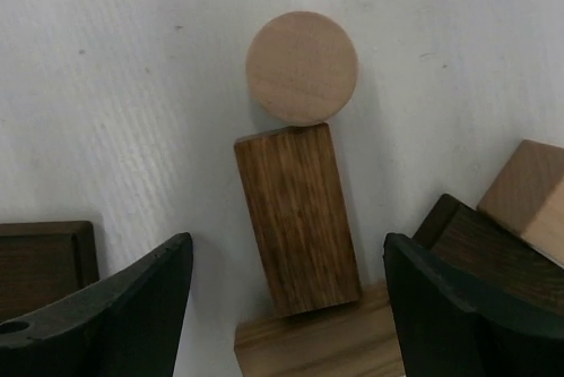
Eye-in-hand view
**How far apart, point to point, are the cube near (563, 208) and the dark block near (514, 262)? Answer in a sentence.**
They're about 2.8 centimeters apart.

**Which is closest to the camera between the cylinder near (301, 66) and the tan block near (317, 357)? Tell me briefly.**
Closer: the cylinder

**how far away is the brown block near (298, 219) from the tan block near (317, 357)
Tell me briefly.**
About 4.9 centimeters apart.

**How far from the camera would you say the dark block near (514, 262) is? Tell me briefly.**
Looks like 14.8 centimeters.

